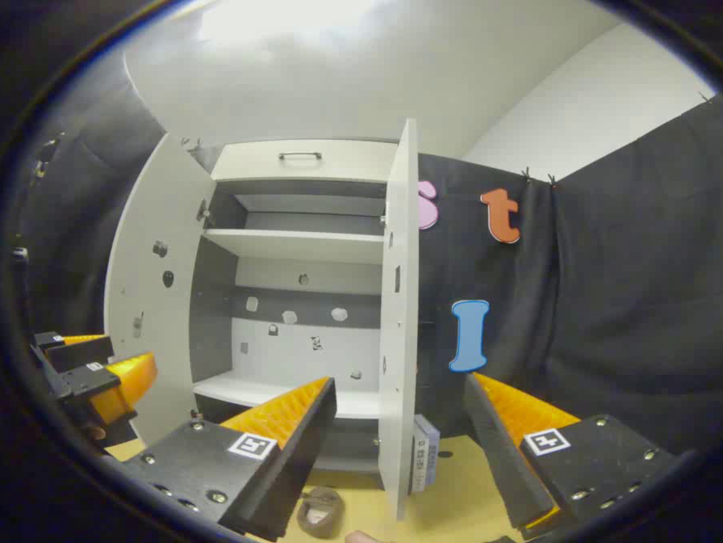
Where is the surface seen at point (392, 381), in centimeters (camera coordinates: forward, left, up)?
(33.7, -4.0, -17.9)

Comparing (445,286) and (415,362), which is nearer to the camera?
(415,362)

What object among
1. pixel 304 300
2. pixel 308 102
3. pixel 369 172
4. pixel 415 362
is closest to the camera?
pixel 415 362

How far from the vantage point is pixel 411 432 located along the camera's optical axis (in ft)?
0.795

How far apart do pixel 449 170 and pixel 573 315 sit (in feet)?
2.924

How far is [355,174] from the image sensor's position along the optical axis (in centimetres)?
59.8

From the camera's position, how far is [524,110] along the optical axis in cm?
136.4

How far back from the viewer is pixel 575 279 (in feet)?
2.602

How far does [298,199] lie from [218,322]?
482mm

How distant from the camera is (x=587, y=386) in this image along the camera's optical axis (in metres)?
0.589

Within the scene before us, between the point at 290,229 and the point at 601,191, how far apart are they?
4.077 ft

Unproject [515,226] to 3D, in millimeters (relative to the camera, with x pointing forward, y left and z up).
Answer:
(966, -664, 226)

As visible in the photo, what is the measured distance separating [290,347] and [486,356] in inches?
28.57

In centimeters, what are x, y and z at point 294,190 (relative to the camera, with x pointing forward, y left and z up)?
(65.8, 18.9, 24.8)

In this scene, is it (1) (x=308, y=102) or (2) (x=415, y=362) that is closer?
(2) (x=415, y=362)

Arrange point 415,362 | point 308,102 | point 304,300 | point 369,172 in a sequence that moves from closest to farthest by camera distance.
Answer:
point 415,362, point 369,172, point 304,300, point 308,102

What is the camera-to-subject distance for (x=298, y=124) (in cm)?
192.7

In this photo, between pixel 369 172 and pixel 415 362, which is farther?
pixel 369 172

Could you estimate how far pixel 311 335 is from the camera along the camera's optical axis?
78.8cm

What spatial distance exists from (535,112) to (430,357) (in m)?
2.005

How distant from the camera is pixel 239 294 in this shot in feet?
2.643

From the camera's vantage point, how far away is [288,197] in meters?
0.701

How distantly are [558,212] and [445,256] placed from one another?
669 mm
